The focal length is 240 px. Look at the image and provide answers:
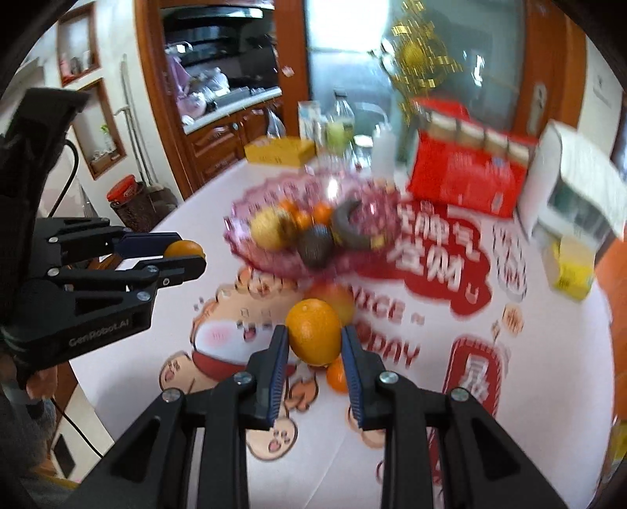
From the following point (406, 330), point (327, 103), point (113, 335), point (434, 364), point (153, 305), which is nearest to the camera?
point (113, 335)

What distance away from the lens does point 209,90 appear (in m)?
1.129

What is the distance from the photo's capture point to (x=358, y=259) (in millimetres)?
336

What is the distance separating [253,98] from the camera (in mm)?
1431

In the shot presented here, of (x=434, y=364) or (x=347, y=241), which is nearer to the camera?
(x=434, y=364)

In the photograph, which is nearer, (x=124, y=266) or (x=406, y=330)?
(x=406, y=330)

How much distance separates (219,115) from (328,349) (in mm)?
1633

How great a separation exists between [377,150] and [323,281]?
42.0 centimetres

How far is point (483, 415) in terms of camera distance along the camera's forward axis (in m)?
0.053

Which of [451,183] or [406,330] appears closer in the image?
[406,330]

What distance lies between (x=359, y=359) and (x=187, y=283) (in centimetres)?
36.5

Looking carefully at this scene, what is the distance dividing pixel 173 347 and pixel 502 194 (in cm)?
70.7

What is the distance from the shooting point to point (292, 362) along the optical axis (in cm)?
28.5

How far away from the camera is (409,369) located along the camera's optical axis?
26.9 cm

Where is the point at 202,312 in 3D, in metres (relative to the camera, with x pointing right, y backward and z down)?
(-0.171, -0.334, 0.066)

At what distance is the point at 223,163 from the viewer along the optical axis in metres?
1.452

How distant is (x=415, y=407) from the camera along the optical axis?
6.2cm

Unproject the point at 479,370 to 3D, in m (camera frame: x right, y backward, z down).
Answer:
(0.230, -0.252, 0.141)

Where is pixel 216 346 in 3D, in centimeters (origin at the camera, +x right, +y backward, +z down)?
(-13.5, -30.0, 10.6)

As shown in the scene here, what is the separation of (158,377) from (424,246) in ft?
1.599

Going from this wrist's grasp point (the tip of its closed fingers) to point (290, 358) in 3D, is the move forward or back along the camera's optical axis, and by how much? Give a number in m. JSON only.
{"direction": "forward", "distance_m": 0.160}

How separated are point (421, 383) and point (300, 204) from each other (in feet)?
1.234

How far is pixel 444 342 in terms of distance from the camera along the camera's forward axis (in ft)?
0.941

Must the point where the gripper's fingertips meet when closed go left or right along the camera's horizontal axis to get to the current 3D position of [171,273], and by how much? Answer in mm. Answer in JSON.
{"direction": "left", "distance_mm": 89}

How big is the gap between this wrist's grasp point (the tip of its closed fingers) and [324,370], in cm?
17.2

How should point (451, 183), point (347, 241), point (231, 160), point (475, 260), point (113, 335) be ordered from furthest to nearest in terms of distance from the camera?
point (231, 160) → point (451, 183) → point (475, 260) → point (347, 241) → point (113, 335)

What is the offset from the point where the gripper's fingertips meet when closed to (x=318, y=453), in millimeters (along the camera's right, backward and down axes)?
(3, -81, 171)
